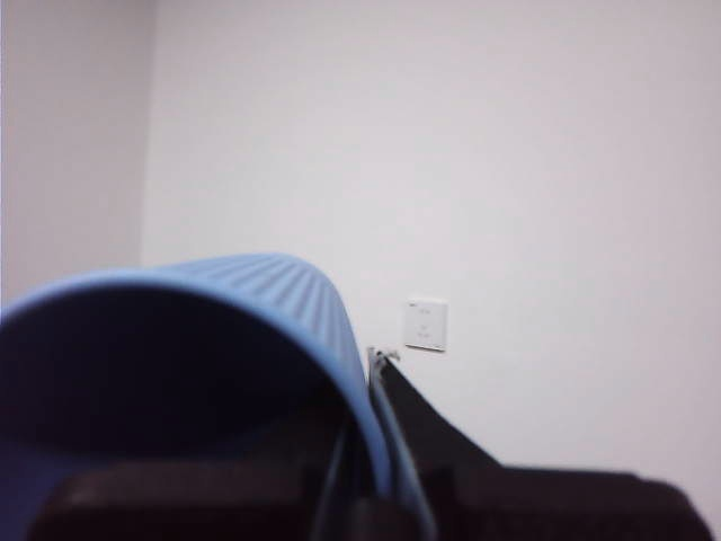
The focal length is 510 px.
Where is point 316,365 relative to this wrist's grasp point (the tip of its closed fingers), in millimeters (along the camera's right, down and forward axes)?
(-20, 10, 57)

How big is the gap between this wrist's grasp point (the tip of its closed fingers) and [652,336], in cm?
76.5

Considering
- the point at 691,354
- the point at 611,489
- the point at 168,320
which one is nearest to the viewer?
the point at 611,489

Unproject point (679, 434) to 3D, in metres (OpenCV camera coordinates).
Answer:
(0.449, 0.240, 0.737)

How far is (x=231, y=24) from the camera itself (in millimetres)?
1124

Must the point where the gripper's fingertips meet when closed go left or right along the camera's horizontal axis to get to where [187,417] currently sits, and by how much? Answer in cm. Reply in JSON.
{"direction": "left", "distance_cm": 5.8}

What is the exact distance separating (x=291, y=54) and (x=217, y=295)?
3.570 ft

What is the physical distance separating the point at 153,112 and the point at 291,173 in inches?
16.20

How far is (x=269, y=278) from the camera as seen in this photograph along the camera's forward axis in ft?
0.401

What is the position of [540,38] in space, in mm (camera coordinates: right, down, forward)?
(290, -391, 869)

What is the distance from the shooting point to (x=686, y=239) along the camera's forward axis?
755 millimetres

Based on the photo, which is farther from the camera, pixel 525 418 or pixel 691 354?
pixel 525 418

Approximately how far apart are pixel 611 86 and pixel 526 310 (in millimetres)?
385

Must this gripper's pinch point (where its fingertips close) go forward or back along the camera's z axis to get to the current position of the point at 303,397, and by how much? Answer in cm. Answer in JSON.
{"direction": "forward", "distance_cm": 5.0}

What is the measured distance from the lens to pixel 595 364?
2.645 ft

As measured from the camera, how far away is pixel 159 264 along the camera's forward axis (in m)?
1.219

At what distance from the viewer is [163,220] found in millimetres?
1213

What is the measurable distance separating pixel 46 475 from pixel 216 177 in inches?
43.16

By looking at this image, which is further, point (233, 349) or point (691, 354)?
point (691, 354)

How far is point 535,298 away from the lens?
861mm

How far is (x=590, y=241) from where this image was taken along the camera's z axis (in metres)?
0.820

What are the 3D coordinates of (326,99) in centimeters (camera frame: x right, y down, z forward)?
(-8.9, -34.6, 103.9)

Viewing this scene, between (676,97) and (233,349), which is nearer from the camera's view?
(233,349)

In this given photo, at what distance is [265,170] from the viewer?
1099 millimetres

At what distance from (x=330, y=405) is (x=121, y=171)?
3.973ft

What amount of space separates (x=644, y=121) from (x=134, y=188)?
1.050 metres

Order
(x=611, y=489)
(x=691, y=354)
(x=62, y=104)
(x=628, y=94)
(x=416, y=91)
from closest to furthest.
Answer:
1. (x=611, y=489)
2. (x=691, y=354)
3. (x=628, y=94)
4. (x=416, y=91)
5. (x=62, y=104)
